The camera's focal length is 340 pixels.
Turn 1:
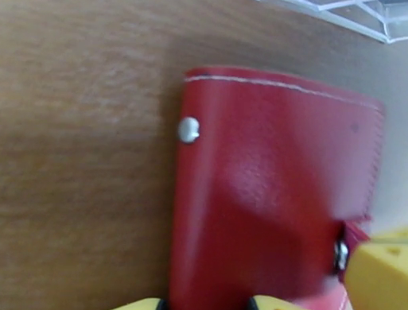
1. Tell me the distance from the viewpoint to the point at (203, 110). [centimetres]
about 8.2 centimeters
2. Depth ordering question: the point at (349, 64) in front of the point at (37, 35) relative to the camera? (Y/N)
N
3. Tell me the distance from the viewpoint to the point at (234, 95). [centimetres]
about 8.2 centimeters
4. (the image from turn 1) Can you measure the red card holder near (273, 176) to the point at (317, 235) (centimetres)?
about 3.1 centimeters
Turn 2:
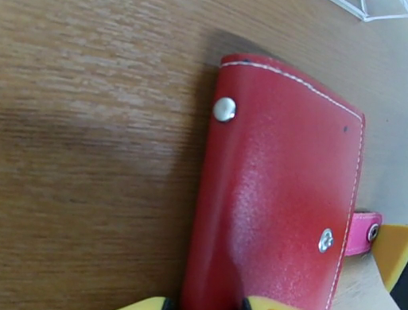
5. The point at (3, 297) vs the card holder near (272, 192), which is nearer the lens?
the point at (3, 297)
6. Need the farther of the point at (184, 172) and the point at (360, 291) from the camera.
the point at (360, 291)
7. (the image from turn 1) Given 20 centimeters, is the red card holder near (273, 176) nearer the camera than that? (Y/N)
Y
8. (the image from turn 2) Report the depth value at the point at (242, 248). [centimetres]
about 8.6 centimeters
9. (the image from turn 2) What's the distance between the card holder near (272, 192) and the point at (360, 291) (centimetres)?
about 12.1 centimeters
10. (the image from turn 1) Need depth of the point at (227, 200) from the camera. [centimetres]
about 8.4 centimeters
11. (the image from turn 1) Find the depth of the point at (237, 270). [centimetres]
about 8.8 centimeters
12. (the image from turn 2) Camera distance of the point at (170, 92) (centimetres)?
about 8.9 centimeters
